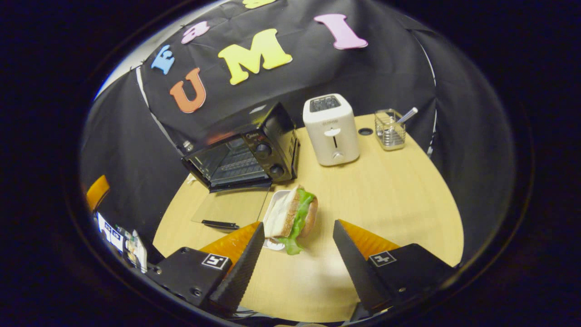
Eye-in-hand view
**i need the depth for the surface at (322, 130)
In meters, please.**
0.318 m

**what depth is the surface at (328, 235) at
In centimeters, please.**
24.8 cm

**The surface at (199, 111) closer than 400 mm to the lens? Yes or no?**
No

